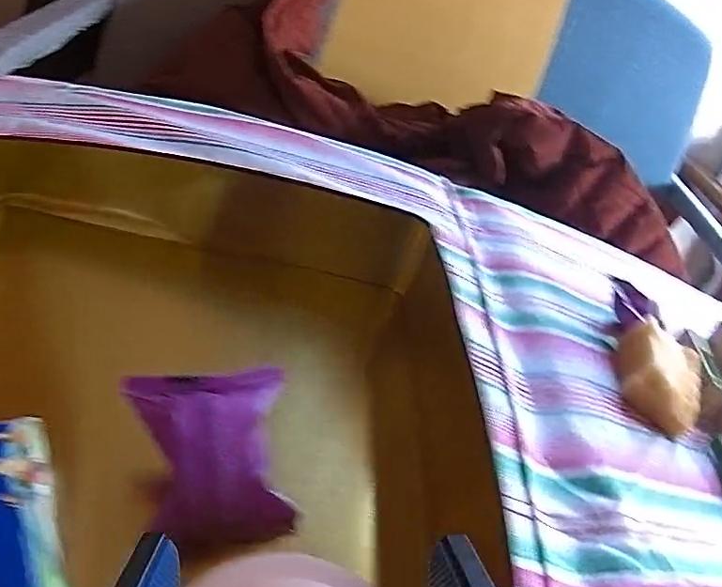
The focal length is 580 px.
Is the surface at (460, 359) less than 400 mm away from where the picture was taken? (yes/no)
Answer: Yes
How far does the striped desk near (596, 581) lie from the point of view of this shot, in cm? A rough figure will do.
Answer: Around 23 cm.
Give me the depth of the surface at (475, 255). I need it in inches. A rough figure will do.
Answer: Around 17 in.
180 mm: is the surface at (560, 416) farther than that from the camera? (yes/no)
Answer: Yes
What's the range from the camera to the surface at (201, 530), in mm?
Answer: Approximately 171 mm.
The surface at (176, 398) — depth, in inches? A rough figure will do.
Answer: Somewhere near 7 in.
